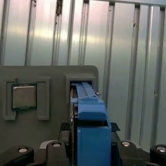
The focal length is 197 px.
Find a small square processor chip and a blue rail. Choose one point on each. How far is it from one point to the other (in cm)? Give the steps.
Small square processor chip: at (23, 96), depth ≈ 27.6 cm
Blue rail: at (90, 125), depth ≈ 13.1 cm
Gap in the image plane ≈ 8.3 cm
Depth gap = 27.6 - 13.1 = 14.5 cm
Total distance = √(gap in the image plane² + depth gap²) = √(8.3² + 14.5²) = 16.7 cm
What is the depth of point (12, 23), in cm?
29.6
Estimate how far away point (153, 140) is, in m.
0.30
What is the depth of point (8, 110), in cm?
27.5
